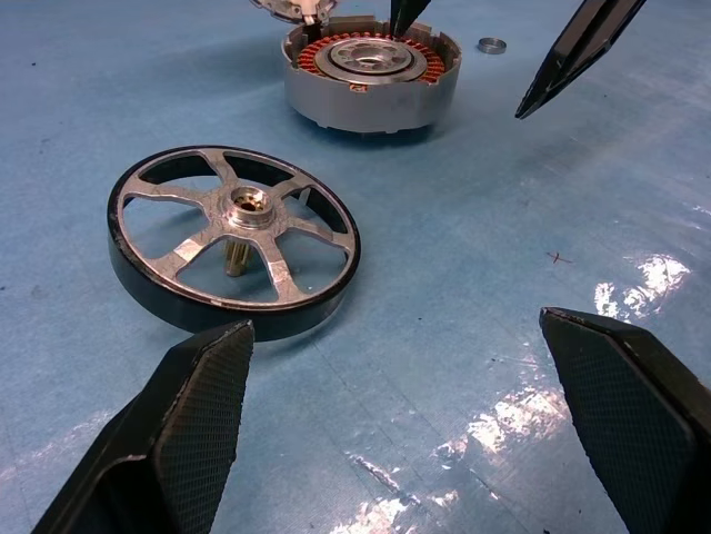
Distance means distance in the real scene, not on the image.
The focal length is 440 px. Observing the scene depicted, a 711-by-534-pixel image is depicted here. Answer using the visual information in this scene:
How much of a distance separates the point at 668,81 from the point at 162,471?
405 millimetres

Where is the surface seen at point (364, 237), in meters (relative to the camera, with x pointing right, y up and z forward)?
(0.003, 0.014, 0.182)

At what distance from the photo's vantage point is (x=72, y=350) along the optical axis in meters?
0.14

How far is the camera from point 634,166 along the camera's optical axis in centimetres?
23.8

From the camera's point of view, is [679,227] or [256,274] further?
[679,227]

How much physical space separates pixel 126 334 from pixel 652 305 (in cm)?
19.8

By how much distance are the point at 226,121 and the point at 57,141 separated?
80 mm

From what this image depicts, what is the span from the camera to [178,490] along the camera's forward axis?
0.212 feet

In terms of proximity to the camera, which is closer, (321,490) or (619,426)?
(619,426)

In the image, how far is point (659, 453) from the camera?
0.07 meters

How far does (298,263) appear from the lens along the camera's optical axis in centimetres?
17.1

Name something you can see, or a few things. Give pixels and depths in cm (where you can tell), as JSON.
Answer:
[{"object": "small ring", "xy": [491, 46]}, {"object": "motor housing", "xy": [369, 72], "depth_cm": 21.9}]

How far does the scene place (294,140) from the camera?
0.22 m

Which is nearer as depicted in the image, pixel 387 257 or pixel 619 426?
pixel 619 426

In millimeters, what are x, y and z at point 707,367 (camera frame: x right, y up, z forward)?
(126, -35, 155)

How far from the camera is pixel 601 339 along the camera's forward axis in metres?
0.08

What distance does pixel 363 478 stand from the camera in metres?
0.12

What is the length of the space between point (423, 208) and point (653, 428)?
0.470 feet
